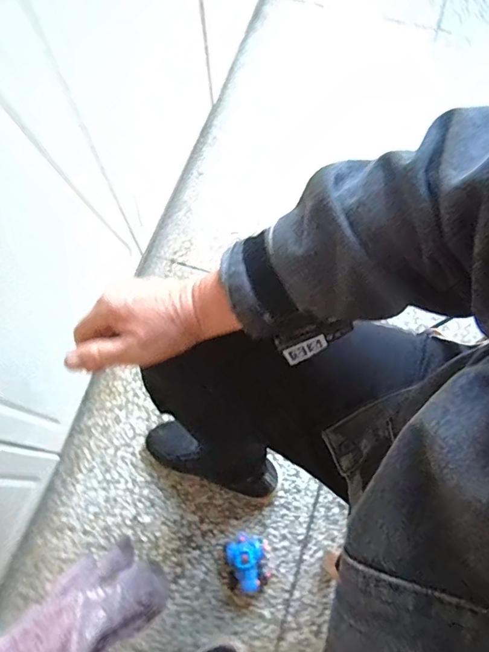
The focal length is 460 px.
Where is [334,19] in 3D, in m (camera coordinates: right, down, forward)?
(0.278, -0.954, 1.443)

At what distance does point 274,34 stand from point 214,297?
1.33m

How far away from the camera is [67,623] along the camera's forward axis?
1.139 feet

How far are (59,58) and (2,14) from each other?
97 millimetres

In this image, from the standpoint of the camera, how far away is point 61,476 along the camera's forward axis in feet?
2.94

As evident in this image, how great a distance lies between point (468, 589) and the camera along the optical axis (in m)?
0.17

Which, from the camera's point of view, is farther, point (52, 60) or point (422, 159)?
point (52, 60)

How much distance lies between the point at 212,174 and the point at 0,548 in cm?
91.9

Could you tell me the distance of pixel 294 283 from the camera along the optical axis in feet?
1.09

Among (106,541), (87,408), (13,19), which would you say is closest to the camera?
(13,19)

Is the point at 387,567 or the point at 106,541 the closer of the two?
the point at 387,567

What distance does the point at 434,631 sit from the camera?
0.17 m

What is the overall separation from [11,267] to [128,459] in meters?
0.47

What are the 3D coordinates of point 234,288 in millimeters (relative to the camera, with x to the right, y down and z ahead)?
(-8, -29, 351)

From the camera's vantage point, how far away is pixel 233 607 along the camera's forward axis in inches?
32.40

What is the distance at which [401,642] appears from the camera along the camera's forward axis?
177 mm

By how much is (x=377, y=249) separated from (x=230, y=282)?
4.37 inches

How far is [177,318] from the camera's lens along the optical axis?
37.9 centimetres

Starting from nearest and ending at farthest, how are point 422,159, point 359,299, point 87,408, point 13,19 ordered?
1. point 422,159
2. point 359,299
3. point 13,19
4. point 87,408

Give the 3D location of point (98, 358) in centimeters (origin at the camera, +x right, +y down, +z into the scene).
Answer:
(-12.0, 2.7, 38.3)

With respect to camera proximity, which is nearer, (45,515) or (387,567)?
(387,567)

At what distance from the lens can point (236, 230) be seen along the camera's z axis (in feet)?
3.54

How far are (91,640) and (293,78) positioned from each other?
4.549ft
